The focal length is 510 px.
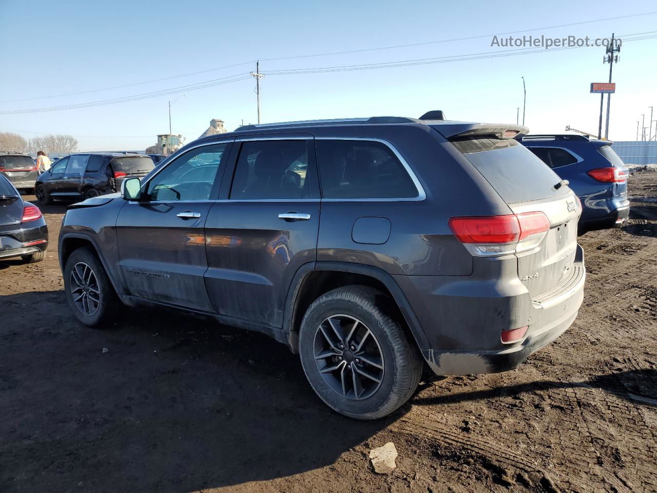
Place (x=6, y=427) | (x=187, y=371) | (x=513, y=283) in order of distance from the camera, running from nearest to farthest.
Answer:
(x=513, y=283) → (x=6, y=427) → (x=187, y=371)

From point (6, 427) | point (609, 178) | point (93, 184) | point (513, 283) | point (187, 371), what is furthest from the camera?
point (93, 184)

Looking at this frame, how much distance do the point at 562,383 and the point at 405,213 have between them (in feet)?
6.13

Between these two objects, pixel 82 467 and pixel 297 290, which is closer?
pixel 82 467

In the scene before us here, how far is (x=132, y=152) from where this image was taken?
16344 mm

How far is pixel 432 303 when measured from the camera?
9.50 ft

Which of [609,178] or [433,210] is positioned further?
[609,178]

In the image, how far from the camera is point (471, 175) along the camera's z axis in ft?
9.58

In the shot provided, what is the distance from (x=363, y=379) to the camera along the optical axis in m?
3.36

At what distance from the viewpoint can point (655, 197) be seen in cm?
1578

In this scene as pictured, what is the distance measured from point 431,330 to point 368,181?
103cm

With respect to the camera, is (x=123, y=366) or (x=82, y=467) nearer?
(x=82, y=467)

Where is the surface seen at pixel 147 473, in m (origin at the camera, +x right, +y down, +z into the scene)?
(-1.02, 1.28, 2.85)

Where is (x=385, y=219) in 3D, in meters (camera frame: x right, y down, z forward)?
(0.35, -0.17, 3.06)

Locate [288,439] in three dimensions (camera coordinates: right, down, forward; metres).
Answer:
(-0.25, 1.21, 3.16)

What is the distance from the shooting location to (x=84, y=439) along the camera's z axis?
10.5 ft

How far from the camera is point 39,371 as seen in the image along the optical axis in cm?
418

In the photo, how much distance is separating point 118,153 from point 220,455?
15.4m

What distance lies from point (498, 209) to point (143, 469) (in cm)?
248

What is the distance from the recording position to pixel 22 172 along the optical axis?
18.7 meters

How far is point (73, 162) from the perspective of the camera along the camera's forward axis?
16.0 metres

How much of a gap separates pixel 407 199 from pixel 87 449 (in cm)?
247

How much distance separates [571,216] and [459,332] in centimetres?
126
